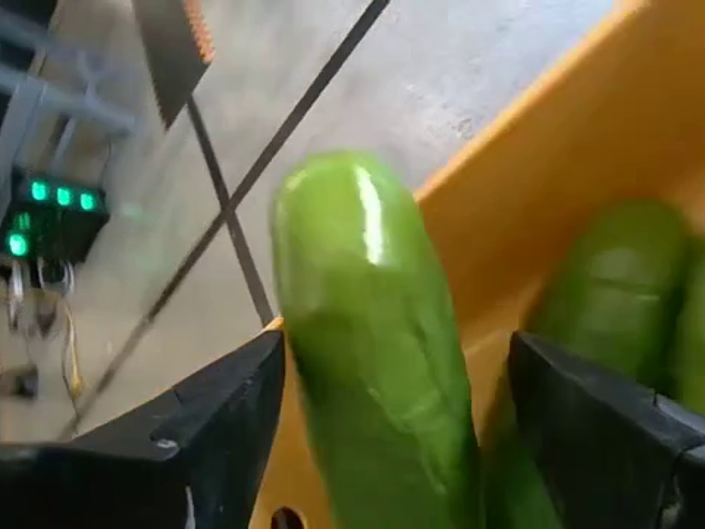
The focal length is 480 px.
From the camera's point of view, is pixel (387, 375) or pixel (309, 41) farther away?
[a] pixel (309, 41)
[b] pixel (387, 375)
a
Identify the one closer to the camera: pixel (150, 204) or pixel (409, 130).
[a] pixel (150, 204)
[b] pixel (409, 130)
b
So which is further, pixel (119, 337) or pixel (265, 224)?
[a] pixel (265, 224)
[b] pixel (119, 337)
b
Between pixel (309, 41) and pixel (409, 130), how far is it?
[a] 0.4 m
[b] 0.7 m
b
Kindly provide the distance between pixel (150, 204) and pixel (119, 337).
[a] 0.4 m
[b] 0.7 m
b
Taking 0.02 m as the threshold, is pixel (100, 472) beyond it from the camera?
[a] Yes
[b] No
a
